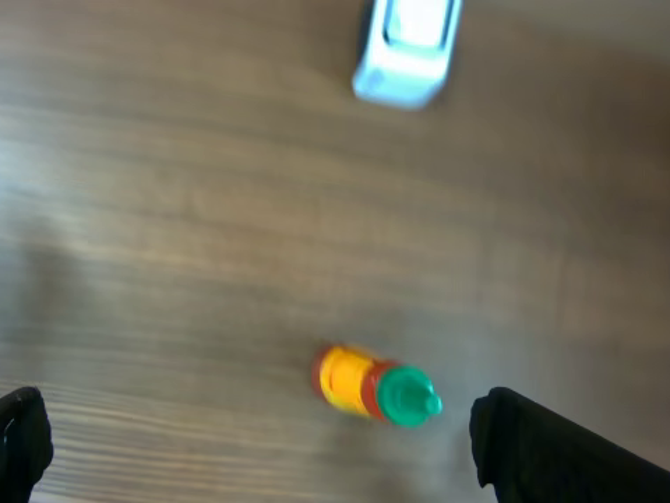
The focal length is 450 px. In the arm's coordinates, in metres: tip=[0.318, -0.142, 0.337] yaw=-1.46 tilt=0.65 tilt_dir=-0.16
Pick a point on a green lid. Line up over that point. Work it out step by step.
Green lid: pixel (408, 398)
Going straight down, the gripper lands at: (193, 348)
Gap right in the picture: about 0.138 m
Gap up in the picture: about -0.027 m
Picture right, in the arm's axes = (cos(yaw), sin(yaw)) = (cos(-1.46), sin(-1.46)) = (0.111, -0.994)
Picture up, in the arm's axes = (-sin(yaw), cos(yaw)) = (0.994, 0.111)
Move = gap right * picture right + gap up * picture up = 0.138 * (0.111, -0.994) + (-0.027) * (0.994, 0.111) = (-0.012, -0.140) m
Target = tip + move = (0.318, -0.142) + (-0.012, -0.140) = (0.306, -0.282) m
Distance to move = sqrt((-0.012)^2 + (-0.140)^2) = 0.141 m
Lined up before the move (within 0.02 m)? 0.141 >= 0.02, so no
